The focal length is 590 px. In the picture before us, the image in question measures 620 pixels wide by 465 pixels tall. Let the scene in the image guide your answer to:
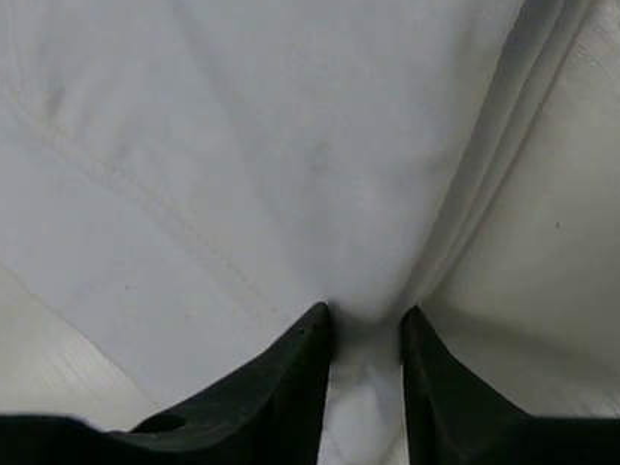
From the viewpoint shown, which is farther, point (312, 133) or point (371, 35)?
point (312, 133)

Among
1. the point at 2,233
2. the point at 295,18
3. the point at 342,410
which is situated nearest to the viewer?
the point at 295,18

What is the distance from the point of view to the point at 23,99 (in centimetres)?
20.8

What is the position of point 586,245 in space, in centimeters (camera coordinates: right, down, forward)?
(5.7, 0.3, 11.4)

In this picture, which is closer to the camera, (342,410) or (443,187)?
(443,187)

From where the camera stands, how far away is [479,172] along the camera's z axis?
0.395ft

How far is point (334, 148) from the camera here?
0.13m

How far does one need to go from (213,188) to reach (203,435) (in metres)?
0.11

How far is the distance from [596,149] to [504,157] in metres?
0.02

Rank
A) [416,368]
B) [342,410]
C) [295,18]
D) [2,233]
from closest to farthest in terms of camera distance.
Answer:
[416,368] → [295,18] → [342,410] → [2,233]

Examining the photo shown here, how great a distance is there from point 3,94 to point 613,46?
0.20 metres

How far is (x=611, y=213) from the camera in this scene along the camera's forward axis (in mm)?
110

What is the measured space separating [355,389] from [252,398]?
77 millimetres

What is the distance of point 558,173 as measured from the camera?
114 mm

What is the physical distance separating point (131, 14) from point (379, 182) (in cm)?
9.3

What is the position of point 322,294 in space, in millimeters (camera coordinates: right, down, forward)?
(4, 16, 150)

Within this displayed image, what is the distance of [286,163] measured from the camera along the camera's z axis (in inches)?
5.65

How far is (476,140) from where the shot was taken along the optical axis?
0.380 feet

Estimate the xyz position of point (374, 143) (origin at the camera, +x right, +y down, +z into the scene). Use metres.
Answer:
(0.014, -0.018, 0.120)

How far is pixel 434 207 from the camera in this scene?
4.71 inches

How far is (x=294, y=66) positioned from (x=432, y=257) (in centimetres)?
5.2

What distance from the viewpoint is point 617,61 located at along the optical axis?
0.332 ft

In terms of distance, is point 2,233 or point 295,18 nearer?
point 295,18
